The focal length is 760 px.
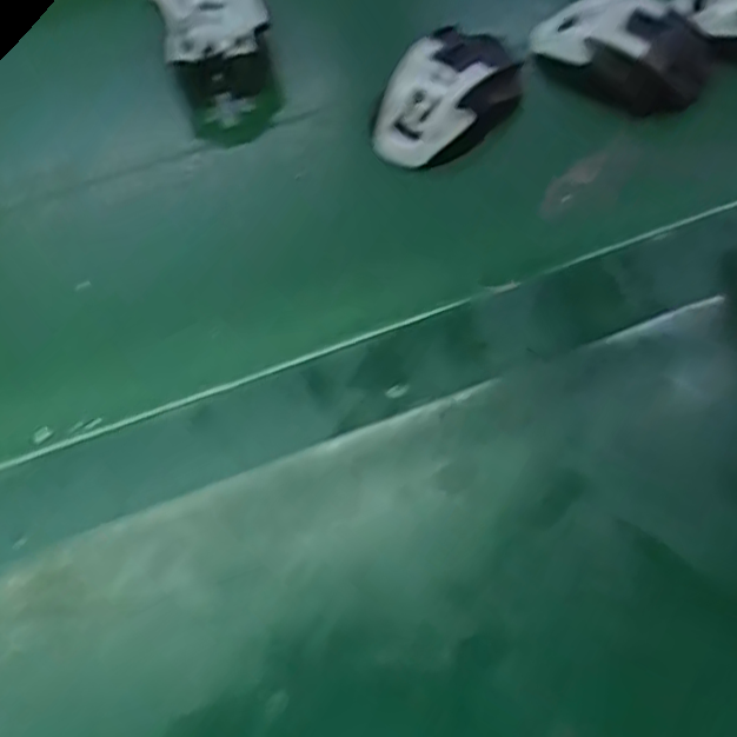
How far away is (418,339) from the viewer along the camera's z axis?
43.2 cm

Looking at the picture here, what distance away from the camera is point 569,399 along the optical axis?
0.432 meters

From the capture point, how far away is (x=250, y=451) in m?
0.403

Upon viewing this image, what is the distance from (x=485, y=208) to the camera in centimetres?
49.2

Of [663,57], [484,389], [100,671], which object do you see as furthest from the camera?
[663,57]

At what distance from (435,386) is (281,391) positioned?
85 mm

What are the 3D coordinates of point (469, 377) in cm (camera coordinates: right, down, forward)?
(5.6, 0.5, 42.8)

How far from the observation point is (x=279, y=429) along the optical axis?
0.411m

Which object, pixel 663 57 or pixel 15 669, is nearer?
pixel 15 669

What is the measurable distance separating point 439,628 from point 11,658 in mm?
207

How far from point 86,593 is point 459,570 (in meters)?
0.185

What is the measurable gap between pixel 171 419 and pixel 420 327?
14.7 centimetres

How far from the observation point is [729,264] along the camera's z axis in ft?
1.446

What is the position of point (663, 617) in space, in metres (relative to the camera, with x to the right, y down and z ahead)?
(0.143, 0.121, 0.369)

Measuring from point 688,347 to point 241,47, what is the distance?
0.332m

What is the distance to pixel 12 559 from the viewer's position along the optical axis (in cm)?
38.5

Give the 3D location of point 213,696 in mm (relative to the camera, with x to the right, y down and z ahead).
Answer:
(-73, 154, 359)

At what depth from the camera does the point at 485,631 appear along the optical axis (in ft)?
1.216

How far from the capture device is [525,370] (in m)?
0.435

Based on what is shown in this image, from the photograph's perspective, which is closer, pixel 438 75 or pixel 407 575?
pixel 407 575

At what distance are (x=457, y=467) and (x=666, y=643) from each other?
0.129 m

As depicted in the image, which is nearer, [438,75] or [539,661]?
[539,661]

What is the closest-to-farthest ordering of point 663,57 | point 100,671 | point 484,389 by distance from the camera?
1. point 100,671
2. point 484,389
3. point 663,57
